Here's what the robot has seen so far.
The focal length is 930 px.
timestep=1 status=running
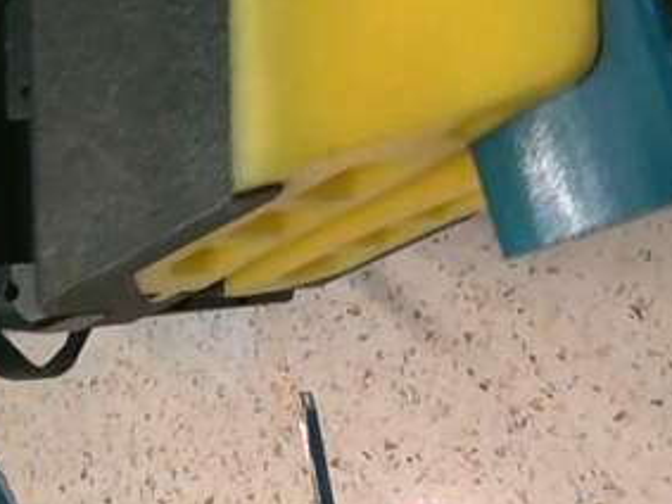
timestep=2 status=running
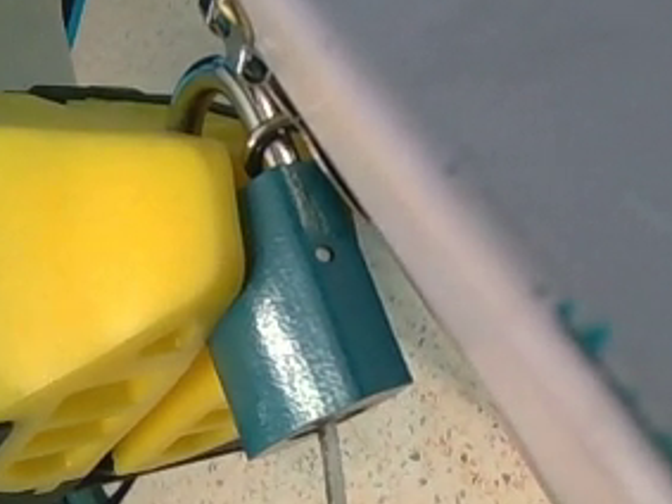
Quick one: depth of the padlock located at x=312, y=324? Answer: about 8.8cm
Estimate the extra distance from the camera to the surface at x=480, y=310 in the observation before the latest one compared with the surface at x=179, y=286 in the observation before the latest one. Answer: about 9.8cm
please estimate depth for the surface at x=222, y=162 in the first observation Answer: about 9.5cm
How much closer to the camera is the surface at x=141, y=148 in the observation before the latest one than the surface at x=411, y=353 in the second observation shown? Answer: 16.1cm
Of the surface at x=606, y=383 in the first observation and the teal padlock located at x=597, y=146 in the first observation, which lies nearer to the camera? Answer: the teal padlock located at x=597, y=146 in the first observation
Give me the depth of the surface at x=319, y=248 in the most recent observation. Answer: about 8.9cm
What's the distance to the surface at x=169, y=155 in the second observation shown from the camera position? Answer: about 9.4cm
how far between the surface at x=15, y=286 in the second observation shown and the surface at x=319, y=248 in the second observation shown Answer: about 3.2cm
